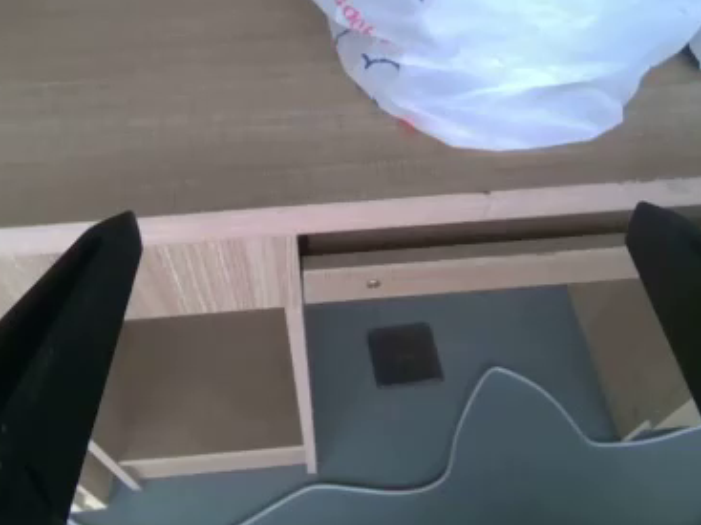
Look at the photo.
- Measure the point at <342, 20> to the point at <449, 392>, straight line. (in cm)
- 79.3 centimetres.
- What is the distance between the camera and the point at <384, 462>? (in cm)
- 100.5 centimetres.
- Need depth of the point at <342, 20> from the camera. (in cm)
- 40.1 centimetres.
